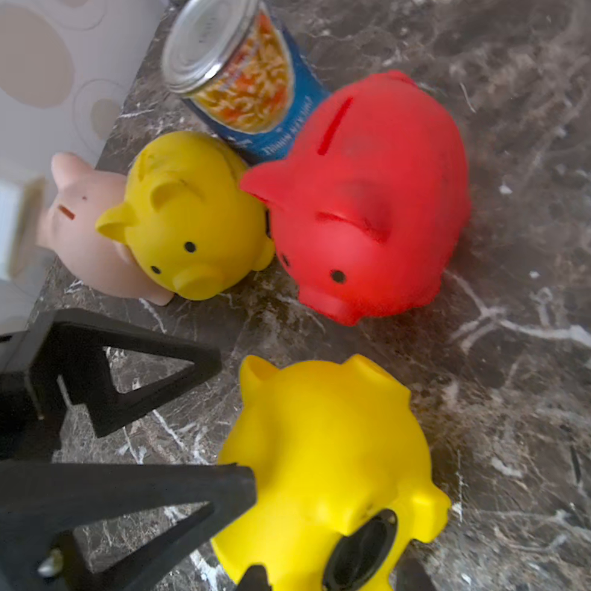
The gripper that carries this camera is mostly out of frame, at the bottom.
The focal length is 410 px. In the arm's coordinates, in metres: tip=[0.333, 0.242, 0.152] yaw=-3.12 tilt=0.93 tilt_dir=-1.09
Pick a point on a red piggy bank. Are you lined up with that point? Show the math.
Red piggy bank: pixel (367, 200)
Where the gripper would land if lowered straight down: (472, 544)
Error right in the image ≈ -0.005 m
Error up in the image ≈ 0.130 m
Image right, in the arm's axes = (cos(yaw), sin(yaw)) = (cos(-3.12), sin(-3.12)) = (-1.000, -0.022)
Image up, in the arm's axes = (-sin(yaw), cos(yaw)) = (0.022, -1.000)
Move = error right * image right + error up * image up = -0.005 * (-1.000, -0.022) + 0.130 * (0.022, -1.000) = (0.008, -0.130) m
Target = tip + move = (0.333, 0.242) + (0.008, -0.130) = (0.341, 0.112) m
Distance to move = sqrt(0.008^2 + (-0.130)^2) = 0.130 m
Lined up (within 0.02 m)? 0.130 >= 0.02, so no
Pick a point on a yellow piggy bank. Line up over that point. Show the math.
Yellow piggy bank: pixel (187, 223)
Where the gripper would land if lowered straight down: (472, 544)
Error right in the image ≈ -0.145 m
Error up in the image ≈ 0.182 m
Image right, in the arm's axes = (cos(yaw), sin(yaw)) = (cos(-3.12), sin(-3.12)) = (-1.000, -0.022)
Image up, in the arm's axes = (-sin(yaw), cos(yaw)) = (0.022, -1.000)
Move = error right * image right + error up * image up = -0.145 * (-1.000, -0.022) + 0.182 * (0.022, -1.000) = (0.149, -0.179) m
Target = tip + move = (0.333, 0.242) + (0.149, -0.179) = (0.482, 0.063) m
Distance to move = sqrt(0.149^2 + (-0.179)^2) = 0.233 m
Already lined up (within 0.02 m)? 0.233 >= 0.02, so no
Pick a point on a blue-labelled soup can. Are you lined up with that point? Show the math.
Blue-labelled soup can: pixel (235, 67)
Where the gripper would land if lowered straight down: (472, 544)
Error right in the image ≈ -0.091 m
Error up in the image ≈ 0.256 m
Image right, in the arm's axes = (cos(yaw), sin(yaw)) = (cos(-3.12), sin(-3.12)) = (-1.000, -0.022)
Image up, in the arm's axes = (-sin(yaw), cos(yaw)) = (0.022, -1.000)
Move = error right * image right + error up * image up = -0.091 * (-1.000, -0.022) + 0.256 * (0.022, -1.000) = (0.097, -0.254) m
Target = tip + move = (0.333, 0.242) + (0.097, -0.254) = (0.430, -0.012) m
Distance to move = sqrt(0.097^2 + (-0.254)^2) = 0.272 m
Lined up (within 0.02 m)? 0.272 >= 0.02, so no
